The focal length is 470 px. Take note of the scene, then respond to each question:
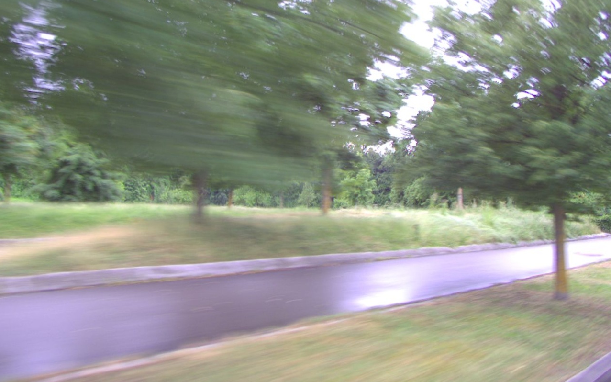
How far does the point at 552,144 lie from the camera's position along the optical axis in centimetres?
696

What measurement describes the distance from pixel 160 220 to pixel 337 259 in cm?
430

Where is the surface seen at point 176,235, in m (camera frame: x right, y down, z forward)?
(-2.66, 0.89, 9.58)

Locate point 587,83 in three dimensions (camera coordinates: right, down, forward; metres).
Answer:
(3.85, -1.41, 6.96)

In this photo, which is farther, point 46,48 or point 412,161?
point 412,161

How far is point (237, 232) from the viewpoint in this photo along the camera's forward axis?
35.8 feet

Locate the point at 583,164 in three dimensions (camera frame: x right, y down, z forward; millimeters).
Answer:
(3463, -306, 6304)

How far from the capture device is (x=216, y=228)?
10923 millimetres

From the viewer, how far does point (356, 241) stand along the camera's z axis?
1296 centimetres

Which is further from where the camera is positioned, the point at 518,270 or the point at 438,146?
the point at 518,270

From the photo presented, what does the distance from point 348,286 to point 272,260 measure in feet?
8.42

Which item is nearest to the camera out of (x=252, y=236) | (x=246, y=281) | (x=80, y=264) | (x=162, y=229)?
(x=80, y=264)

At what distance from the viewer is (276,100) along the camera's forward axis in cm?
271

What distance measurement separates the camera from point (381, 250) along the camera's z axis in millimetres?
13235

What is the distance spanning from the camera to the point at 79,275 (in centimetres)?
723

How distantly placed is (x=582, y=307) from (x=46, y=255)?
8365 mm

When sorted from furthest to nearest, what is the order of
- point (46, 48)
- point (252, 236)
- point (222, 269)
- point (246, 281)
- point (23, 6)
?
point (252, 236) > point (222, 269) > point (246, 281) > point (46, 48) > point (23, 6)

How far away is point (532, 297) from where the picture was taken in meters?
8.00

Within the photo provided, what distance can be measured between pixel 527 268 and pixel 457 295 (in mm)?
5204

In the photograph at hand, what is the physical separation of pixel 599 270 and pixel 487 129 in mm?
7405

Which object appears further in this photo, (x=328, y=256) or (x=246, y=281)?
(x=328, y=256)

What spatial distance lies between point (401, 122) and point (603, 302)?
457 centimetres

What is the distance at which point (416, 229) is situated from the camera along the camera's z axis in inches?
608
